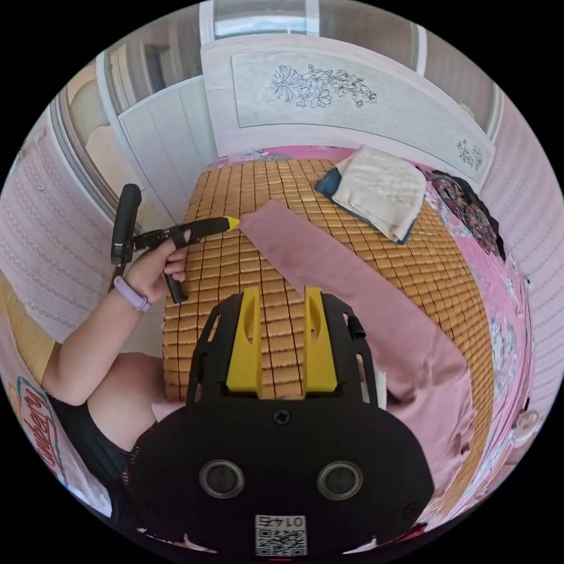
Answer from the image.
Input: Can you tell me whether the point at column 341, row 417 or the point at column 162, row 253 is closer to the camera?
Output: the point at column 341, row 417
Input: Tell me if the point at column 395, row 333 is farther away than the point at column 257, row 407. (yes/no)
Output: yes
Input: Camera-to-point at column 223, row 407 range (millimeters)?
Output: 46 millimetres
